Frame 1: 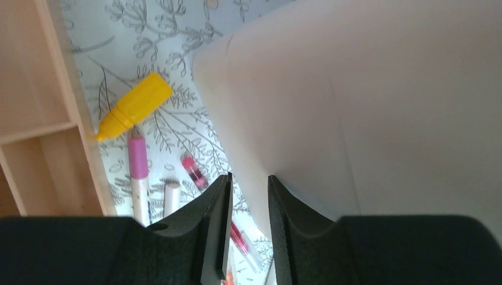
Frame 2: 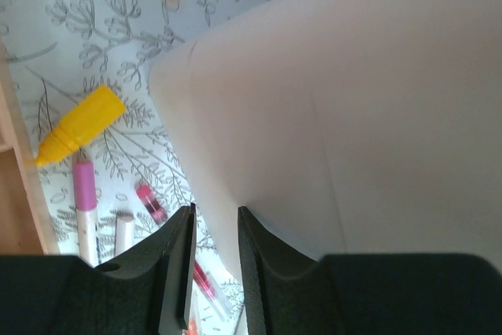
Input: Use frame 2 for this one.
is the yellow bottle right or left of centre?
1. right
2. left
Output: 2
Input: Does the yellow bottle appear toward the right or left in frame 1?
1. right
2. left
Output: 2
